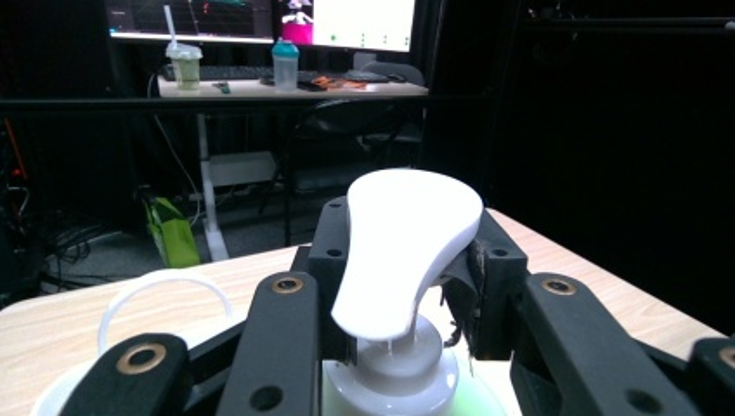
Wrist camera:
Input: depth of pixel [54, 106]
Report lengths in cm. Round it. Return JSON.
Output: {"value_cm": 87}
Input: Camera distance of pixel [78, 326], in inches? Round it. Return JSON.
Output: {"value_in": 17}
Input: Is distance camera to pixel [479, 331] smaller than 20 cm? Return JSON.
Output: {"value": true}
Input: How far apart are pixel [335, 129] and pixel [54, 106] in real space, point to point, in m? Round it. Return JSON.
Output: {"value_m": 0.76}
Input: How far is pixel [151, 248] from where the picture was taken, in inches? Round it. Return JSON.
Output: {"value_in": 67}
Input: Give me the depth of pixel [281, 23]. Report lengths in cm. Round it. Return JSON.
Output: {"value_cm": 154}
